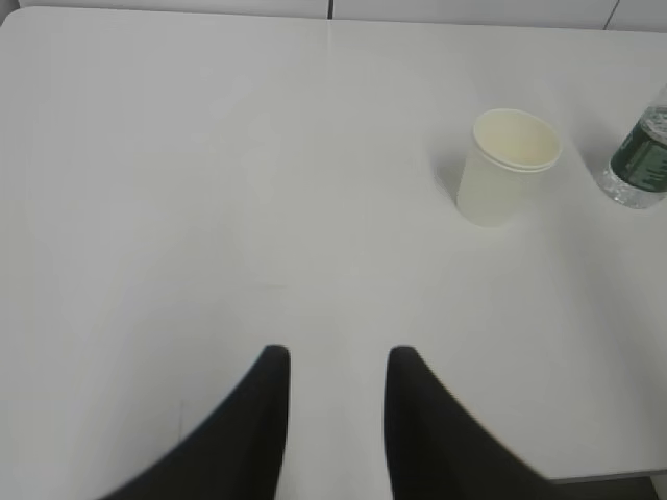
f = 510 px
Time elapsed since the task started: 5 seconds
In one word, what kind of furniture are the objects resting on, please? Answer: Table
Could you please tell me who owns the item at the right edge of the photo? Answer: Sorry, the photo can't tell me that.
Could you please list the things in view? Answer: A white cup, a bottle, a white table and dark gripper fingers.
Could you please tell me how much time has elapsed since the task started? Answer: 5 seconds have elapsed since the task started.
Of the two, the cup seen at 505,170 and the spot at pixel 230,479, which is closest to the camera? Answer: the spot at pixel 230,479
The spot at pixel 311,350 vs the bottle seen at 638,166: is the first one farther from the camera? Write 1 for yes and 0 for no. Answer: 0
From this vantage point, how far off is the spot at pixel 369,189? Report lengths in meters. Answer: 0.486m
